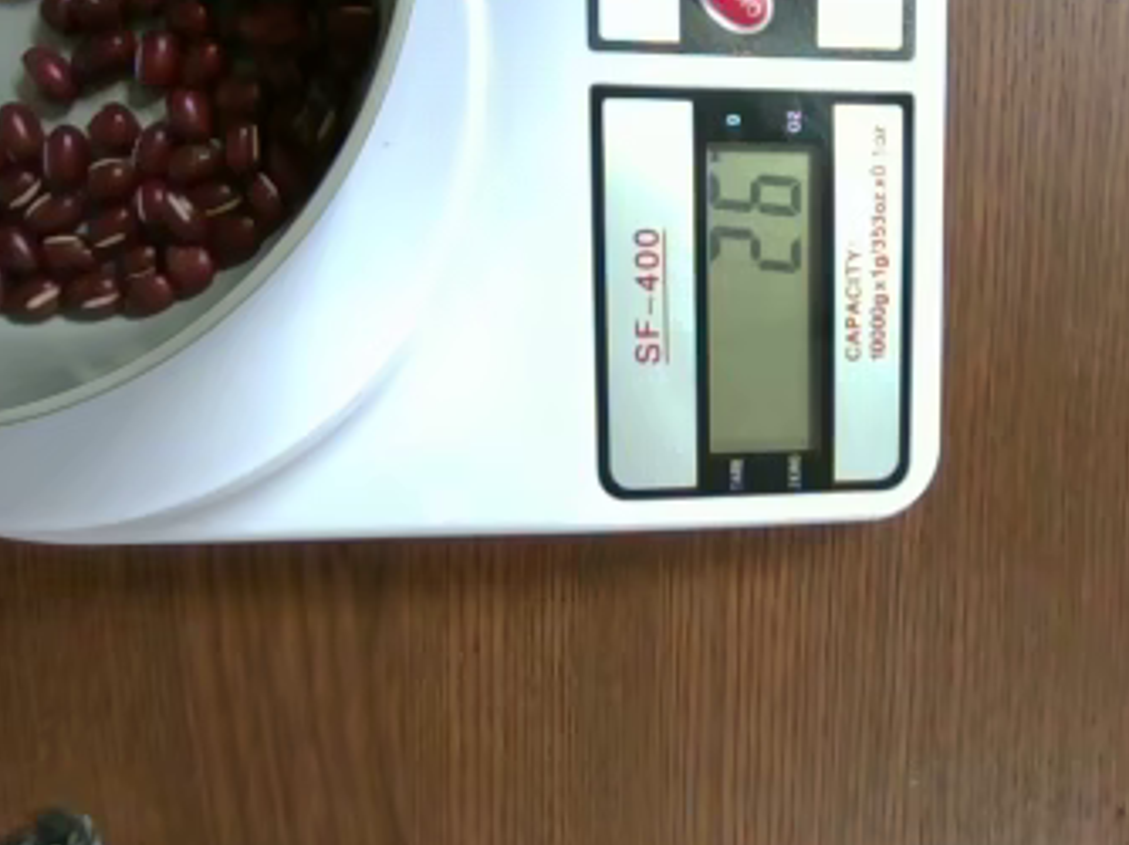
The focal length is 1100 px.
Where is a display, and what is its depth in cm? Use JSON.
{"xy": [762, 400], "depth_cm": 19.2}
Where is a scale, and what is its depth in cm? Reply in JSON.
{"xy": [589, 329], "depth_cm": 18.5}
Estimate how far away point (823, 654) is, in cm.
21.8
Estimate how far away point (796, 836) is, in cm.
22.2
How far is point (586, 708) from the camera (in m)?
0.217
